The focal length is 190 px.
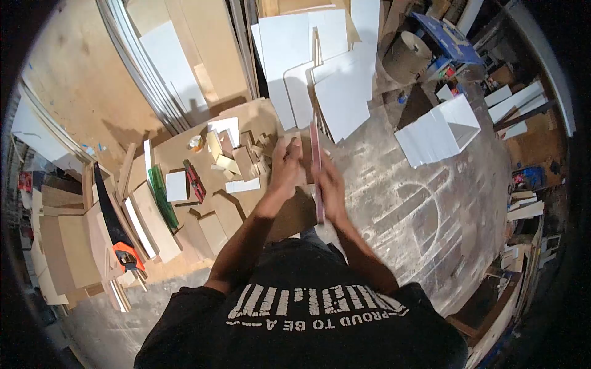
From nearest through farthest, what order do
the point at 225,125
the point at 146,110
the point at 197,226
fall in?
1. the point at 197,226
2. the point at 225,125
3. the point at 146,110

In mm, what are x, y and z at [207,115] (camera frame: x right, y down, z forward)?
(-604, -456, 1192)

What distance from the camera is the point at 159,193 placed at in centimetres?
60.5

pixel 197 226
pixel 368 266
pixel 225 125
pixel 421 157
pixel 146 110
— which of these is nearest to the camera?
pixel 368 266

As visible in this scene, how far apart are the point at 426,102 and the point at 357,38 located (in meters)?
1.375

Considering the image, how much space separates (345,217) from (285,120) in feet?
3.587

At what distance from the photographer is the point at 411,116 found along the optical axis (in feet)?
5.698

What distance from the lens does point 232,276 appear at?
315 millimetres

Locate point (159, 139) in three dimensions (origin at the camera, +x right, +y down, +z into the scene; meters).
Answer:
(-0.984, -0.298, 1.127)

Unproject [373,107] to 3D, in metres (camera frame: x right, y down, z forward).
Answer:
(0.781, -0.695, 1.628)

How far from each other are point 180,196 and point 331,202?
0.548m

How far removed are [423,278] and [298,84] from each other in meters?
2.187

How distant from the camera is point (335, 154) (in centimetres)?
150.1

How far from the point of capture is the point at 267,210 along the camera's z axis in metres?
0.380

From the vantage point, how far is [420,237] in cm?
150.5

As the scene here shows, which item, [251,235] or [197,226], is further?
[197,226]

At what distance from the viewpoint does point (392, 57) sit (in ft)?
5.133

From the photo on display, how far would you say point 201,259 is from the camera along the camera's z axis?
57.4cm

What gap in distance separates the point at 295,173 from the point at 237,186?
0.326m

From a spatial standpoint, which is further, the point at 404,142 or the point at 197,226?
the point at 404,142

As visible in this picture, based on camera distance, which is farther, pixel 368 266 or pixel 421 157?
pixel 421 157

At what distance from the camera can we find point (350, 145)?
1574mm

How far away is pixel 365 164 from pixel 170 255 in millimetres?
1526
